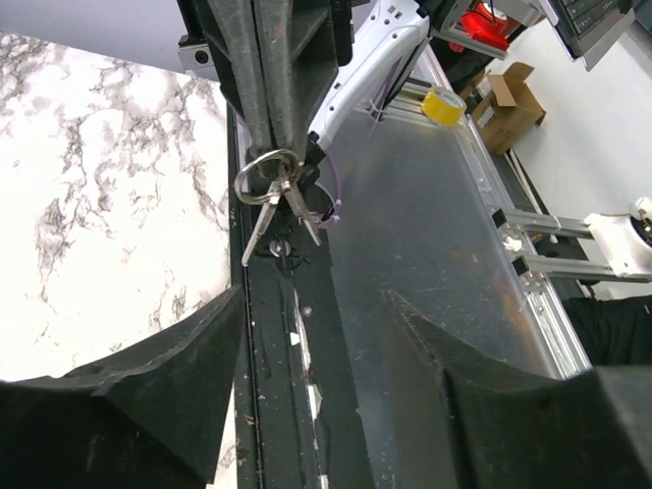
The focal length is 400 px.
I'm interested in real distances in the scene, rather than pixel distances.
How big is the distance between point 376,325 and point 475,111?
255.4 centimetres

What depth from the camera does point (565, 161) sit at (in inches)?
92.88

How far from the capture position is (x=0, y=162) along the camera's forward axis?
0.475 m

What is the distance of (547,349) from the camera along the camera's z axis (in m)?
0.675

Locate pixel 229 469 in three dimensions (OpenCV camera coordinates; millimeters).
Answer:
(-100, 222, 400)

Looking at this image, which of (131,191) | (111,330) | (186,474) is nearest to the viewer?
(186,474)

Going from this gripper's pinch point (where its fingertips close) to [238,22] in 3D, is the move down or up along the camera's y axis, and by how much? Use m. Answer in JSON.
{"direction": "up", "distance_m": 0.087}

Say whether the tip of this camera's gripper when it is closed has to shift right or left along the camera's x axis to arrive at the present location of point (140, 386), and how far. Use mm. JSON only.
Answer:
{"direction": "left", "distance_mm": 25}

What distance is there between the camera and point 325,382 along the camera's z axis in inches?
19.22

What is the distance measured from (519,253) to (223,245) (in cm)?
54.7

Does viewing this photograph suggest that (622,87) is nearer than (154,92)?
No

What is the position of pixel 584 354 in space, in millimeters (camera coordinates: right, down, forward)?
(456, 187, 705)

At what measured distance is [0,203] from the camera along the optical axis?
1.477 ft

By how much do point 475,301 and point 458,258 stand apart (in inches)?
3.26

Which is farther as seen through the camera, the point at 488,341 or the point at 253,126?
the point at 488,341

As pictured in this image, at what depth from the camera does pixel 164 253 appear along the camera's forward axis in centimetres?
49.6

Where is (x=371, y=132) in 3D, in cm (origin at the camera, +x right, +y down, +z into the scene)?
(8.6, -23.5, 80.6)

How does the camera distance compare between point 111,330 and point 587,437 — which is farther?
point 111,330

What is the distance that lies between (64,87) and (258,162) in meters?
0.615

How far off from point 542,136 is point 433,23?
2417 millimetres

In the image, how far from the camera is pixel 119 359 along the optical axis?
0.082 m

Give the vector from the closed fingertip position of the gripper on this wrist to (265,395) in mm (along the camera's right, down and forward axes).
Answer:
(-66, 148, 305)

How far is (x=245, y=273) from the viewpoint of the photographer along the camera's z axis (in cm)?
52.7

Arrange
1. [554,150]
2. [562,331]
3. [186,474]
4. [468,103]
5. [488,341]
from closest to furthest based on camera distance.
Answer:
[186,474] → [488,341] → [562,331] → [554,150] → [468,103]

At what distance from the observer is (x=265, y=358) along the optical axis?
0.478 metres

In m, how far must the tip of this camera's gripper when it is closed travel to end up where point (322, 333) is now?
0.384

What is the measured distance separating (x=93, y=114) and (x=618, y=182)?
2.413 meters
